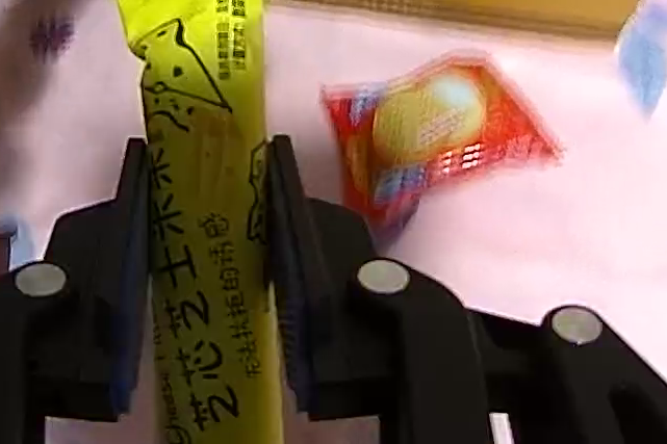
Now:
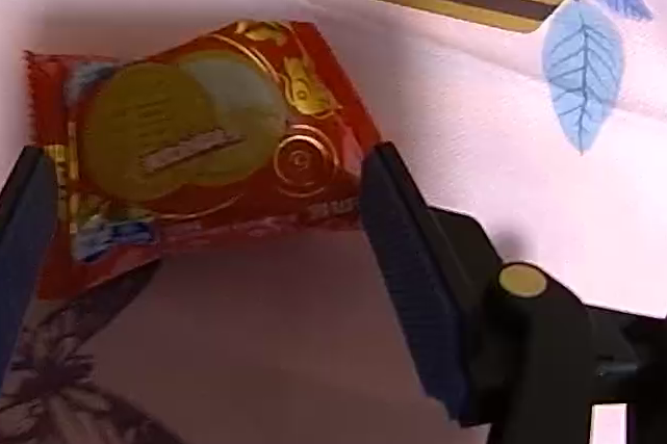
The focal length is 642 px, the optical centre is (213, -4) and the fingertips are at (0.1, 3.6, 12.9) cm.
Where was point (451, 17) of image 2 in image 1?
[556, 40]
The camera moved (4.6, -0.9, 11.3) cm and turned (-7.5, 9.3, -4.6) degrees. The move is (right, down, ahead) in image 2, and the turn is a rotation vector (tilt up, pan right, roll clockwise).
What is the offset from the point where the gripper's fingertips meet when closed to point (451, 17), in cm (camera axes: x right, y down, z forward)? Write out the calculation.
Match in image 1: (556, 40)
Lens distortion: too large to triangulate
Estimated depth ≈ 16.7 cm
Right of the camera ≈ 6.5 cm
Down from the camera ≈ 0.6 cm
From the fingertips = (right, down, depth) - fingertips = (6.5, 0.6, 16.7) - (0.1, 3.6, 12.9) = (6.4, -3.0, 3.8) cm
Is that point where the fingertips would close? no
